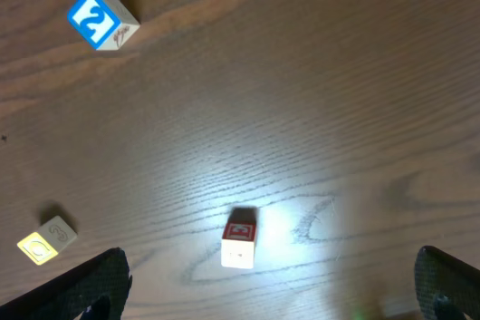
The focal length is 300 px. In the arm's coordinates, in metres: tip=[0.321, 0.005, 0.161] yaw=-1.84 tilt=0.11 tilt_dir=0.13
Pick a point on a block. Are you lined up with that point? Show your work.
Block: pixel (101, 18)
Going straight down, the gripper lands at: (276, 137)
Offset right in the picture: about -0.123 m
Offset up in the picture: about 0.092 m
Picture right, in the arm's axes = (cos(yaw), sin(yaw)) = (cos(-1.84), sin(-1.84)) = (-0.266, -0.964)
Picture up, in the arm's axes = (-sin(yaw), cos(yaw)) = (0.964, -0.266)
Move = offset right * picture right + offset up * picture up = -0.123 * (-0.266, -0.964) + 0.092 * (0.964, -0.266) = (0.121, 0.094) m
New position = tip + move = (0.321, 0.005) + (0.121, 0.094) = (0.442, 0.099) m
Distance to move = sqrt(0.121^2 + 0.094^2) = 0.153 m
Lined up (within 0.02 m)? 0.153 >= 0.02, so no
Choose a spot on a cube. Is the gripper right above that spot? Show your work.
Cube: pixel (53, 237)
Going straight down, the gripper lands at: (276, 137)
Offset right in the picture: about -0.217 m
Offset up in the picture: about -0.100 m
Picture right, in the arm's axes = (cos(yaw), sin(yaw)) = (cos(-1.84), sin(-1.84)) = (-0.266, -0.964)
Picture up, in the arm's axes = (-sin(yaw), cos(yaw)) = (0.964, -0.266)
Move = offset right * picture right + offset up * picture up = -0.217 * (-0.266, -0.964) + (-0.100) * (0.964, -0.266) = (-0.039, 0.236) m
New position = tip + move = (0.321, 0.005) + (-0.039, 0.236) = (0.282, 0.241) m
Distance to move = sqrt((-0.039)^2 + 0.236^2) = 0.239 m
Lined up (within 0.02 m)? 0.239 >= 0.02, so no
